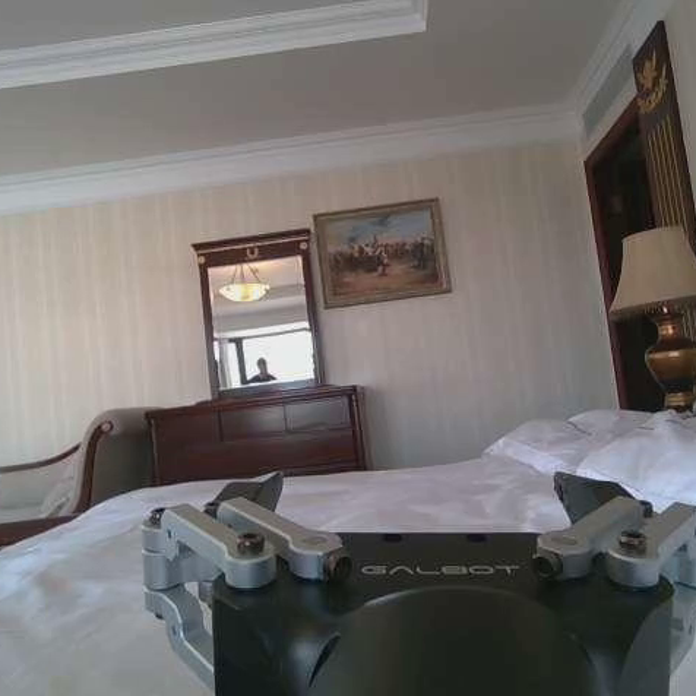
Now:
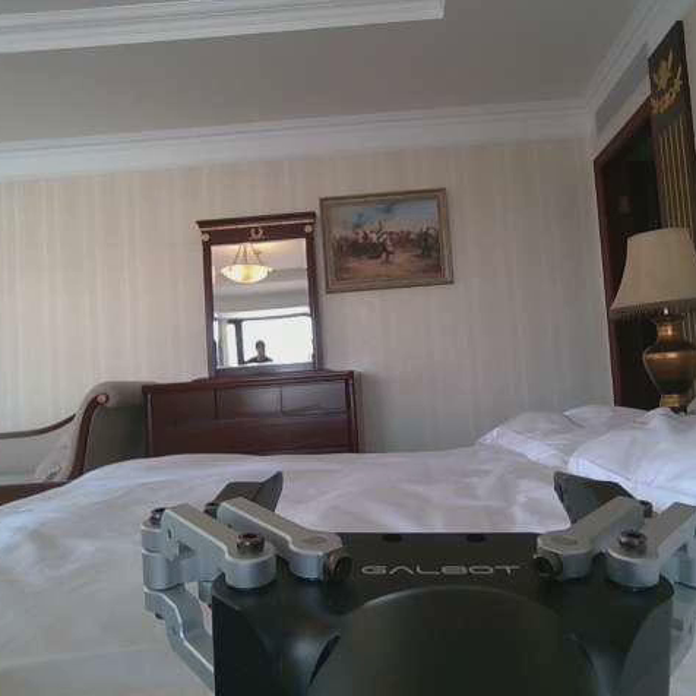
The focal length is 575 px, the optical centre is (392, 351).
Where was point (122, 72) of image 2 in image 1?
[111, 101]
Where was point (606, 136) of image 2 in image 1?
[595, 138]
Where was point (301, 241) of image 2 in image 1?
[297, 258]
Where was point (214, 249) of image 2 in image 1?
[210, 271]
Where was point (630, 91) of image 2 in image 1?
[617, 92]
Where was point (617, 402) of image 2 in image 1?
[622, 406]
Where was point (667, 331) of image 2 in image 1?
[668, 329]
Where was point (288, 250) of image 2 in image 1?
[285, 268]
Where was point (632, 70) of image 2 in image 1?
[617, 72]
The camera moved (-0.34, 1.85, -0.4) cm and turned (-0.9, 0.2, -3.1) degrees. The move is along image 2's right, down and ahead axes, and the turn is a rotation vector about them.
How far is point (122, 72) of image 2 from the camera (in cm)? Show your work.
In image 1: (111, 101)
Lens distortion: small
Corrected for the turn = (111, 101) rotated by (0.9, -0.2, 3.1) degrees = (121, 75)
Parallax in y = 75 - 72 = 3 px, too small to triangulate
Depth by eye: about 290.7 cm
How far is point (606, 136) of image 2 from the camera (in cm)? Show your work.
In image 1: (595, 138)
Lens distortion: small
Corrected for the turn = (595, 138) rotated by (0.9, -0.2, 3.1) degrees = (605, 139)
Parallax in y = 139 - 136 = 3 px, too small to triangulate
Depth by eye: about 335.4 cm
